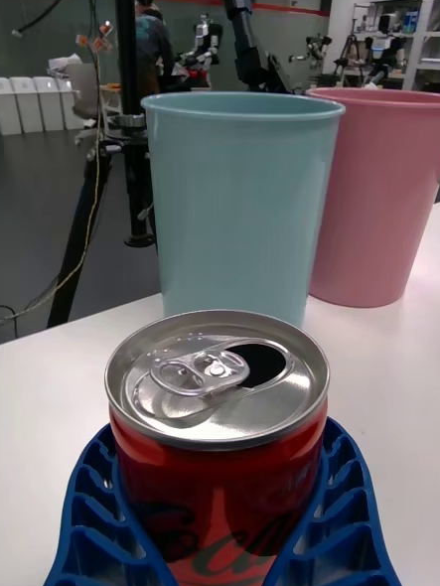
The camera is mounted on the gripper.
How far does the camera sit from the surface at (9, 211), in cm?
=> That's 310.0 cm.
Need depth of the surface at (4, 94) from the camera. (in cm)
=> That's 522.9 cm.
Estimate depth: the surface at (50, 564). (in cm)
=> Roughly 22.4 cm.
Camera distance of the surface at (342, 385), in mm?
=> Maybe 351 mm.
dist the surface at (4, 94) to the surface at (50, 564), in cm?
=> Just about 640.2 cm.
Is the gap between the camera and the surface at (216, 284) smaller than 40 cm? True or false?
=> true
